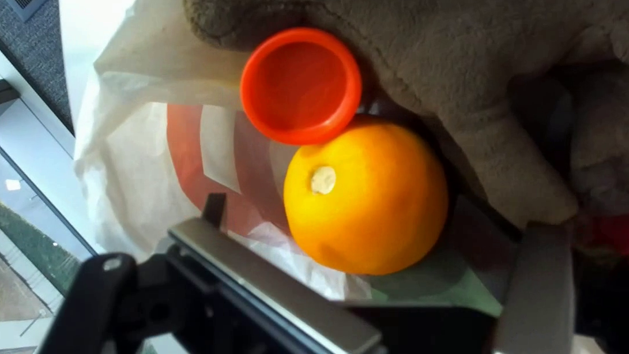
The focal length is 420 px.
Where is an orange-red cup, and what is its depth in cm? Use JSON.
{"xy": [302, 85], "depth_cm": 17.9}
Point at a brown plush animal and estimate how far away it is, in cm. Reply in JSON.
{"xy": [451, 31], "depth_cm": 15.2}
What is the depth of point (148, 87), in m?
0.191
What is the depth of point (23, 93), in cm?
111.4
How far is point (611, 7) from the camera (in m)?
0.146
